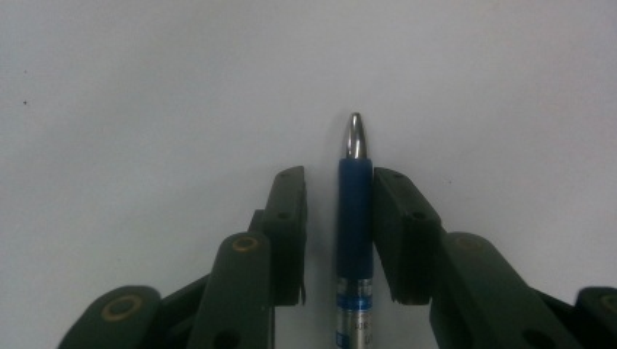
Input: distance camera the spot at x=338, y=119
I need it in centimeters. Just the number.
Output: 11.6
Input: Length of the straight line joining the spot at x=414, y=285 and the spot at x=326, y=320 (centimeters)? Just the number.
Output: 5.0
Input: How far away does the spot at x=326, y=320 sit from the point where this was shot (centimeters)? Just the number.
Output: 11.1
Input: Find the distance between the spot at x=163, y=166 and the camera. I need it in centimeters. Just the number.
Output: 11.2
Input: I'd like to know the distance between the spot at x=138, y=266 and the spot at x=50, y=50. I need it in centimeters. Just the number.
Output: 8.4
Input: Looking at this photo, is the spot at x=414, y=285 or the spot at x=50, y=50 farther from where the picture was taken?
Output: spot at x=50, y=50
